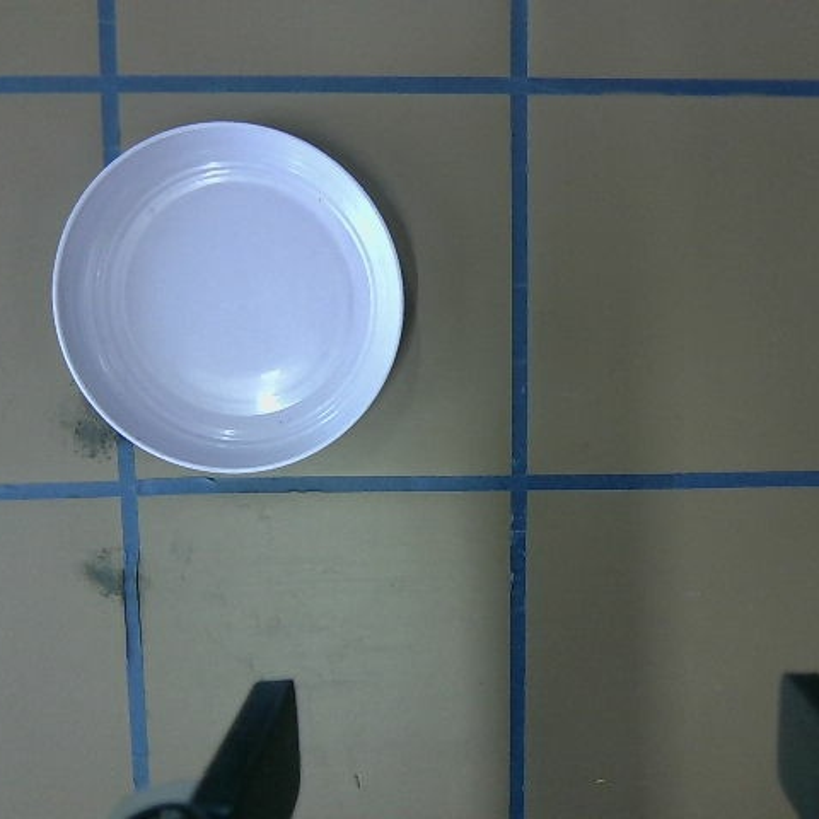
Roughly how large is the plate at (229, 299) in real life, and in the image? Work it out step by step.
True size ≈ 19.8 cm
Opposite edges: (227, 123), (227, 471)
Size in the image = 471 - 123 = 348 px
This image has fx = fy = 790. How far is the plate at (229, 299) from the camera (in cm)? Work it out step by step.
Depth = focal length * true size / size in the image = 790 * 19.8 / 348 = 44.9 cm
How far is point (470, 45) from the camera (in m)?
0.47
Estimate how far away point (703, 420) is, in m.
0.49
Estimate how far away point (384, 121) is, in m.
0.47
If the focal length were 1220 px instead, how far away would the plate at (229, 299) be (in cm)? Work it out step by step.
Depth = focal length * true size / size in the image = 1220 * 19.8 / 348 = 69.4 cm
